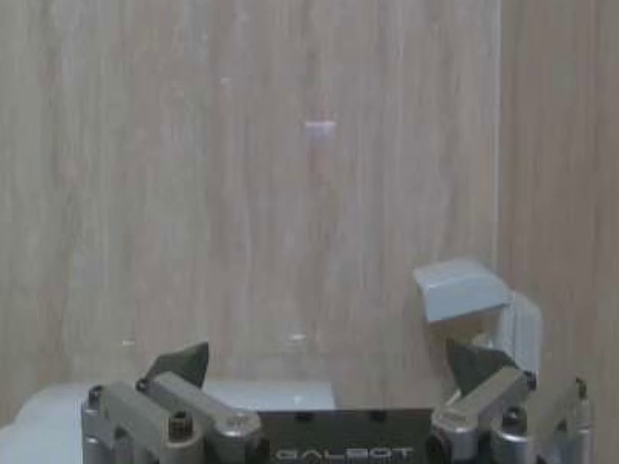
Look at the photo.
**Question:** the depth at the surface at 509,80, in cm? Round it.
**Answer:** 76 centimeters

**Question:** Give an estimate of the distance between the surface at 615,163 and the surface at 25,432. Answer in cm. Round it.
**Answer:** 69 centimeters

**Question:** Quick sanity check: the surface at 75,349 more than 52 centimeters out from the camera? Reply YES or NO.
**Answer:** YES

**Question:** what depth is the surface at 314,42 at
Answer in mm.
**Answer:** 783 millimeters

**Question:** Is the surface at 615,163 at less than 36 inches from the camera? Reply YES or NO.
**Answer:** YES

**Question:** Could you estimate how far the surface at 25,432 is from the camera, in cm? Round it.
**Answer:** 58 centimeters

